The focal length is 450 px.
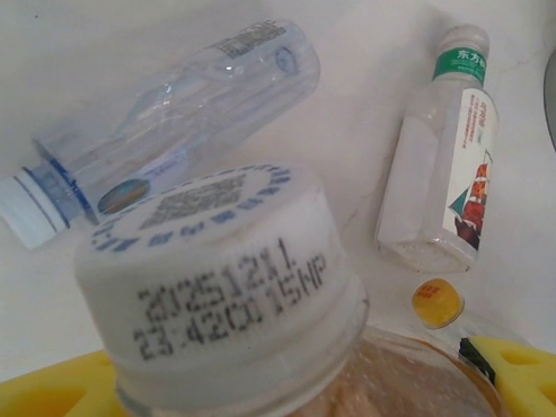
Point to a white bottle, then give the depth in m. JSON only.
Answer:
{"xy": [443, 184], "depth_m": 0.276}

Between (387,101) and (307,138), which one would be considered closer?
(307,138)

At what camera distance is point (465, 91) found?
0.302m

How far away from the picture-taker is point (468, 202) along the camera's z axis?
0.907ft

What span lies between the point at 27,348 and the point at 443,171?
0.251 m

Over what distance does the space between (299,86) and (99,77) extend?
0.371 feet

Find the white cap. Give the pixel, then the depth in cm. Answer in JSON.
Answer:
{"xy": [219, 283], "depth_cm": 5.7}

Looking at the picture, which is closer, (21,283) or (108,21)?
(21,283)

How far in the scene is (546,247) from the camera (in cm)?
41.5

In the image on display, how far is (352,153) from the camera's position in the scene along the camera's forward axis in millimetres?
324

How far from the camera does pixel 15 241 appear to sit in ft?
0.730

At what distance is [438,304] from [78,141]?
22.8cm

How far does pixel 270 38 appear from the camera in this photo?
0.244 meters

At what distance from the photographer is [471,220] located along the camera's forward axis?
0.902ft

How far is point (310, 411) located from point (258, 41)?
0.697 ft

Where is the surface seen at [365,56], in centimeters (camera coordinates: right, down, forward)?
(7.0, -12.1, 34.4)

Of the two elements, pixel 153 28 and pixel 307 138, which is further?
pixel 307 138

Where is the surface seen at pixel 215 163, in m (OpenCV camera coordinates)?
(-0.038, -0.027, 0.275)

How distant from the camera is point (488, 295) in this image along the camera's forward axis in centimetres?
36.8
